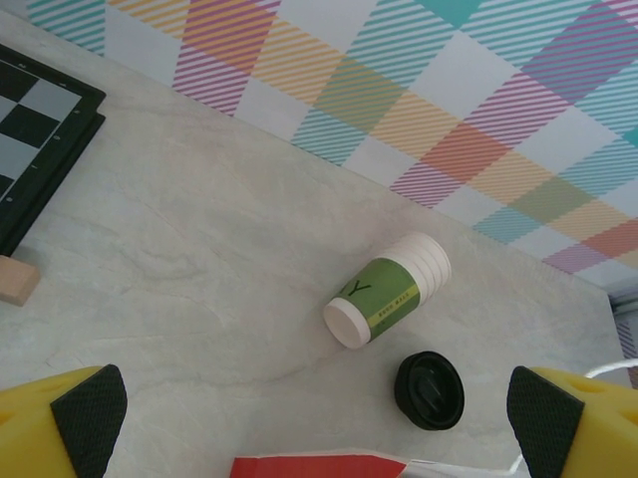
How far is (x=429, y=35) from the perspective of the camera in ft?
1.368

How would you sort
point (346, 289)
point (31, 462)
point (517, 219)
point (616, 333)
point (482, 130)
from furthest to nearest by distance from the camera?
point (616, 333)
point (517, 219)
point (482, 130)
point (346, 289)
point (31, 462)

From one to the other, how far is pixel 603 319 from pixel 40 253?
921mm

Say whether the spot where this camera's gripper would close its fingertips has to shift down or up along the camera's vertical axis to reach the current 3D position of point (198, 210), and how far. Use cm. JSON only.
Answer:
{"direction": "up", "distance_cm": 7.1}

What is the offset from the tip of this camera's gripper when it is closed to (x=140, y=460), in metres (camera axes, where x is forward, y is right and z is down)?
(0.246, -0.152, 0.157)

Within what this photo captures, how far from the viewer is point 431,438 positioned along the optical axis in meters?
0.475

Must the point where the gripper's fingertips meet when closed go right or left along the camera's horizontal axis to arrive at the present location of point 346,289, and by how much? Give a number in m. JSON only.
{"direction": "right", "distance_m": 0.038}

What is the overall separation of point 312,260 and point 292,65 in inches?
9.53

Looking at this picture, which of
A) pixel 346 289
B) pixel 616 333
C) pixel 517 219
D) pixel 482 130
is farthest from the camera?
pixel 616 333

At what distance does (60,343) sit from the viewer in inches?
13.74

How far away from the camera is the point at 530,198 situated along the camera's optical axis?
60.5cm

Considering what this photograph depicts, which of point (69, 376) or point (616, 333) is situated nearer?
point (69, 376)

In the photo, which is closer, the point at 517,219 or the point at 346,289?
the point at 346,289

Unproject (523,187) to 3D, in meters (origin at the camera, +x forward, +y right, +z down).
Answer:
(0.586, 0.317, -0.079)

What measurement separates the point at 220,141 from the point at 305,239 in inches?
6.84

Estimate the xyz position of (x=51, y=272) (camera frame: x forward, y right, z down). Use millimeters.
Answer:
(370, -250, 31)

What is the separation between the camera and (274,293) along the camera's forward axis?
46.6cm

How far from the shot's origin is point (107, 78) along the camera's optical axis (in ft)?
1.600

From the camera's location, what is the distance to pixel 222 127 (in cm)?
53.6

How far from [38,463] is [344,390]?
0.416 meters

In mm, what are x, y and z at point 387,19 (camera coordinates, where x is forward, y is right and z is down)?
(409, 78, -233)

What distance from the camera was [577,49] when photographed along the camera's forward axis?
0.406m

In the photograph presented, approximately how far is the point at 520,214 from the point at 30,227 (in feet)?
2.195

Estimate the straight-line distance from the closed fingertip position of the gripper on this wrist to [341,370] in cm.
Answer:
38.9

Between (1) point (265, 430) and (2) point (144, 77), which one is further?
(2) point (144, 77)

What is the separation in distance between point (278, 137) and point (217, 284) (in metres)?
0.248

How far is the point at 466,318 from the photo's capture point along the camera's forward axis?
588 mm
